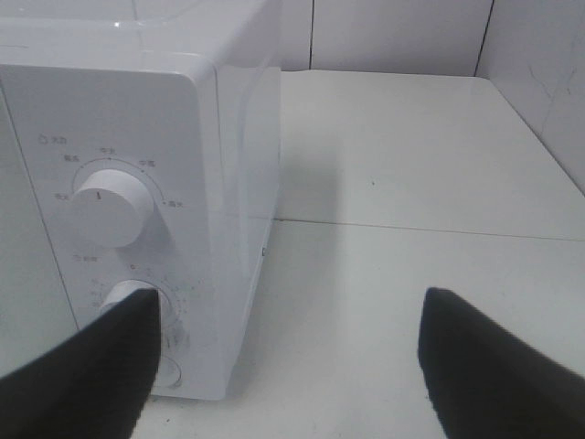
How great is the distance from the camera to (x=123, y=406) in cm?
9.5

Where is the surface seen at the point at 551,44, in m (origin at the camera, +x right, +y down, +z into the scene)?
(0.410, -0.249, 0.730)

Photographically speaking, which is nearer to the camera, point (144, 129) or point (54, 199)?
point (144, 129)

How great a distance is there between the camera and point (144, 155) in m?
0.223

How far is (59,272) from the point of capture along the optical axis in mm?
272

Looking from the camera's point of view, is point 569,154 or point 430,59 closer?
point 569,154

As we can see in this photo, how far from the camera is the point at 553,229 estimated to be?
54.5cm

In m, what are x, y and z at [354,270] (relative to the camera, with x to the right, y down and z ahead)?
(0.064, 0.071, 0.474)

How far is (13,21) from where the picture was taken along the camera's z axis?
0.908ft

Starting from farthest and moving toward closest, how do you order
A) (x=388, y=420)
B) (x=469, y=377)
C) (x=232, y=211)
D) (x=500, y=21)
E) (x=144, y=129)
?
(x=500, y=21), (x=388, y=420), (x=232, y=211), (x=144, y=129), (x=469, y=377)

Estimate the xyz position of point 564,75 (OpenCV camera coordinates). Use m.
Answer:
(0.404, -0.188, 0.685)

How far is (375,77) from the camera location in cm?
103.1

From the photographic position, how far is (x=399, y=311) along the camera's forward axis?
427 millimetres

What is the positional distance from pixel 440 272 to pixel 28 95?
15.74 inches

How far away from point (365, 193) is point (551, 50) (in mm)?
407

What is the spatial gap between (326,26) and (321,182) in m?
0.507

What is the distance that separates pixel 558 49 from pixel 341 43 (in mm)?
438

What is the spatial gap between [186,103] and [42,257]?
0.135 meters

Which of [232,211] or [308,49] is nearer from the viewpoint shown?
[232,211]

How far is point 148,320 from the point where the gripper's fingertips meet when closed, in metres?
0.037

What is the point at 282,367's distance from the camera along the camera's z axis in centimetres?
37.1

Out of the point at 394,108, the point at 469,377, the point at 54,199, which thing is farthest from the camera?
the point at 394,108

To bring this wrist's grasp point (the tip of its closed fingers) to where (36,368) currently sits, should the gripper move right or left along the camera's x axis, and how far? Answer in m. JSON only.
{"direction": "left", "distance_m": 0.044}

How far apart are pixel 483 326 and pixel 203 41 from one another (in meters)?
0.211

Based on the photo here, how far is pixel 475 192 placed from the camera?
0.611m

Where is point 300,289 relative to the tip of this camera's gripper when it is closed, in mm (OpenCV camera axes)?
(7, 55, 328)

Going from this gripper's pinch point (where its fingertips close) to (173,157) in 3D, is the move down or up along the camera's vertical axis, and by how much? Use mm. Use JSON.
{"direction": "up", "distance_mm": 53}
